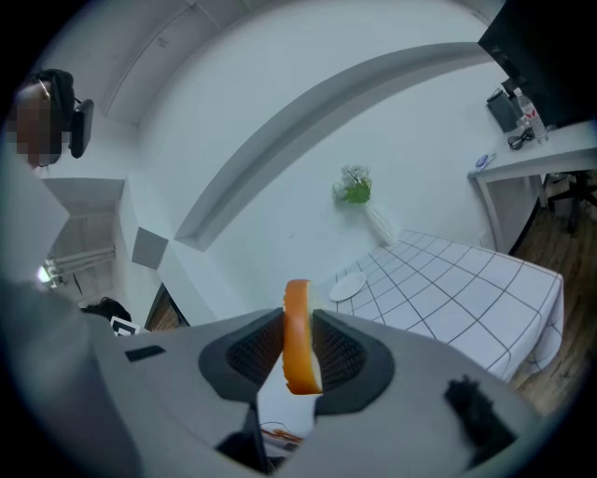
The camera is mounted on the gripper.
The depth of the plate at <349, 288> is 469 millimetres.
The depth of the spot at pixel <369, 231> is 619 millimetres.
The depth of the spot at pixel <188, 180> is 612 millimetres.
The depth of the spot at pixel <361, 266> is 565 millimetres.
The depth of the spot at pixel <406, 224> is 574 millimetres.
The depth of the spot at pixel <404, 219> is 573 millimetres.
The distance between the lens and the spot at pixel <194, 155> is 581 millimetres.
